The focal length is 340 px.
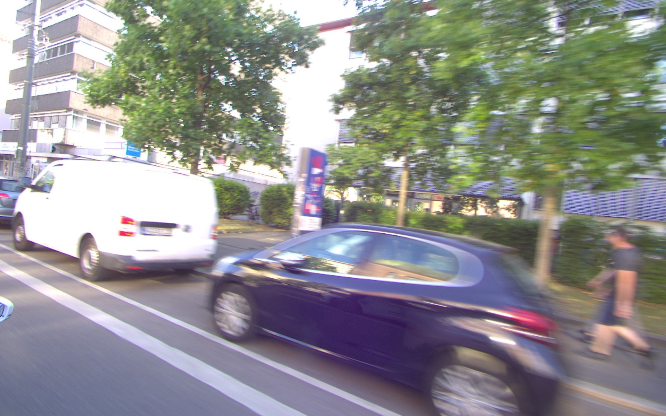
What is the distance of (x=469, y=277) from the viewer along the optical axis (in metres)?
2.62

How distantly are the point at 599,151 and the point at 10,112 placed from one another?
158 feet

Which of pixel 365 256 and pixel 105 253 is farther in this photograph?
pixel 105 253

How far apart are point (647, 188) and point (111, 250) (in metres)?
22.4

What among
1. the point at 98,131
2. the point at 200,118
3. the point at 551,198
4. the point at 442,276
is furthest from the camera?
the point at 98,131

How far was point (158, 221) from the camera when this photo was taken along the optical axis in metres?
5.47

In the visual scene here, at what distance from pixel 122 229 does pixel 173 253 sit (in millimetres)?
864

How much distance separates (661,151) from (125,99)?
14.9 m

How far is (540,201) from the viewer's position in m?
19.7

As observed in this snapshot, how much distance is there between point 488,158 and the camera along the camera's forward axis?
8359 mm

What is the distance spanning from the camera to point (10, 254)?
260 inches

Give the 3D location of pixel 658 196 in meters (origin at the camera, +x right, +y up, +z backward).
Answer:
(15.84, 1.00, -16.74)

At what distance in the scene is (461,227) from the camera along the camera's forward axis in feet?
40.4

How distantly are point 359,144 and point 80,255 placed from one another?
28.8 feet

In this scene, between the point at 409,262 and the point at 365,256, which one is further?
the point at 409,262

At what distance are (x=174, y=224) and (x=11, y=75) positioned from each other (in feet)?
147

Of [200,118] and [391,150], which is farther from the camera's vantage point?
[200,118]

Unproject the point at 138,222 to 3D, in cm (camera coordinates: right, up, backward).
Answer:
(-297, -7, -519)

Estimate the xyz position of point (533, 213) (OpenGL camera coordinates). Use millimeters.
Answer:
(11331, 219, -19482)

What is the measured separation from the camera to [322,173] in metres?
10.4

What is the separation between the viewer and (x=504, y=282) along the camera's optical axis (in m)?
2.61

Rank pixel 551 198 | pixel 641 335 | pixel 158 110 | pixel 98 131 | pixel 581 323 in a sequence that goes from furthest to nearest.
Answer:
pixel 98 131 > pixel 158 110 > pixel 551 198 > pixel 581 323 > pixel 641 335

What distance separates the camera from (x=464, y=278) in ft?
8.64
